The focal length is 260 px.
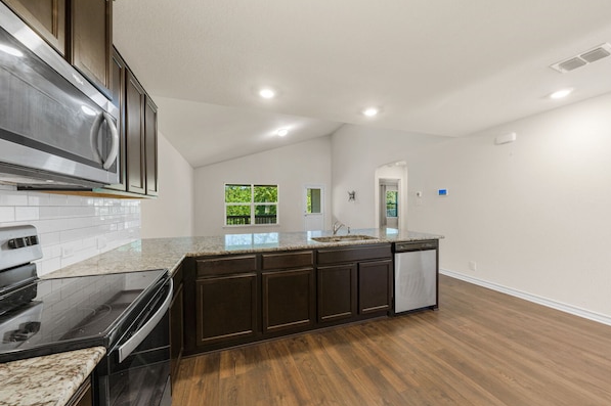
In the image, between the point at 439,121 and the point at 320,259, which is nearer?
the point at 320,259

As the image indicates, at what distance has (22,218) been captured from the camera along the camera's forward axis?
1290 millimetres

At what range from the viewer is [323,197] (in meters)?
8.76

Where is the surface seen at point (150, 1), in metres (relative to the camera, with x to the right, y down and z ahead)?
(-0.80, -1.04, 1.39)

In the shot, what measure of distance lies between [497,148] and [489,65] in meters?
2.11

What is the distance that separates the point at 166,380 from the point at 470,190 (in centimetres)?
439

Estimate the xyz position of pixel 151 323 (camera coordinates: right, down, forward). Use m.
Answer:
(-0.63, 0.50, 1.08)

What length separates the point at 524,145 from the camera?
10.9ft

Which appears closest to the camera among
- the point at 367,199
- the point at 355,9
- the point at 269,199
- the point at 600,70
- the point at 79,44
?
the point at 79,44

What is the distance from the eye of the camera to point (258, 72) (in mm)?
2092

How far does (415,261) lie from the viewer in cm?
289

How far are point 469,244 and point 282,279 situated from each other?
3257 mm

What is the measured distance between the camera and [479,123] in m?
3.46

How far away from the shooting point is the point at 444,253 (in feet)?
14.6

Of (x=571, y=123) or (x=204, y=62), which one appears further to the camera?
(x=571, y=123)

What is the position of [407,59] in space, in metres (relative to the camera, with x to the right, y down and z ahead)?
(0.76, -1.06, 1.93)

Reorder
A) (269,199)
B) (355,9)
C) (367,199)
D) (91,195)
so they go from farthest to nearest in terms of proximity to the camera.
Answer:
(269,199) > (367,199) > (91,195) > (355,9)

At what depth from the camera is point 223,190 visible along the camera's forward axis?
306 inches

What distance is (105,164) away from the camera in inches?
43.4

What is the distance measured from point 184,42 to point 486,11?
181cm

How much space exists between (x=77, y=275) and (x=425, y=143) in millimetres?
5093

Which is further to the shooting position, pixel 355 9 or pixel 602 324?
pixel 602 324

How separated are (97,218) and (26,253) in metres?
0.81
